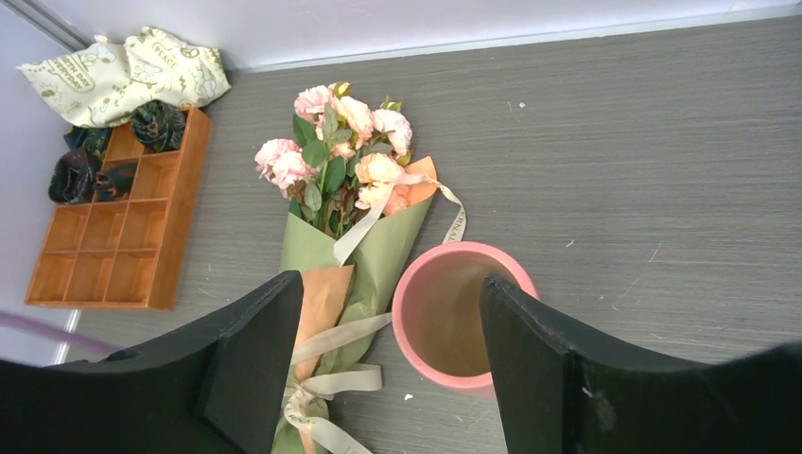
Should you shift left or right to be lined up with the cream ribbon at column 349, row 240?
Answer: left
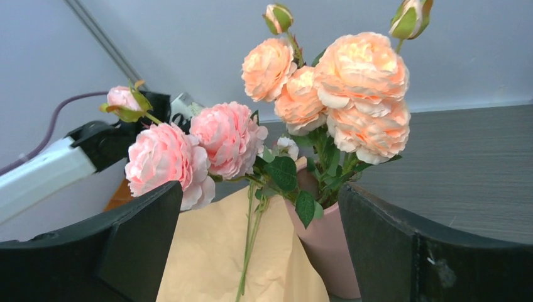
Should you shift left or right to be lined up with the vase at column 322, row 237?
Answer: right
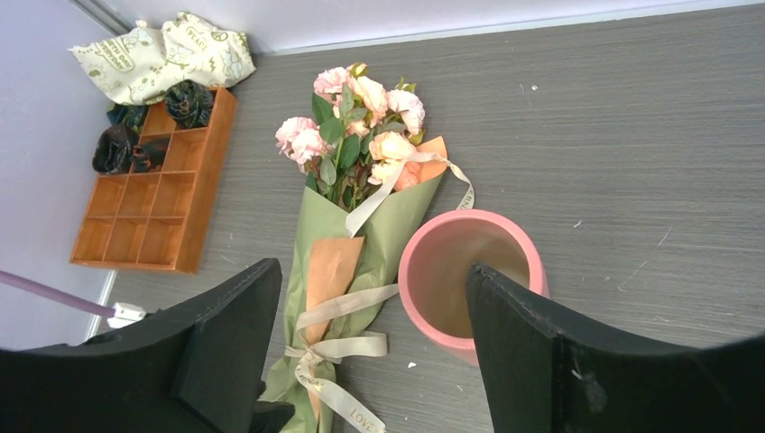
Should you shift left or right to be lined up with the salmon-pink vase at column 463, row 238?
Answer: right
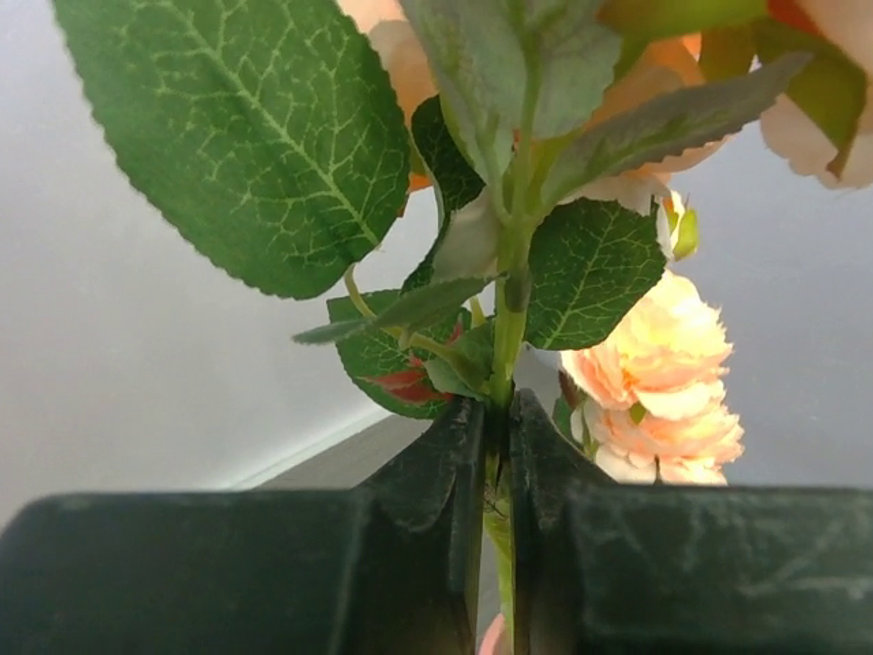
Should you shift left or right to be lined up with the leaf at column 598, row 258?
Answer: right
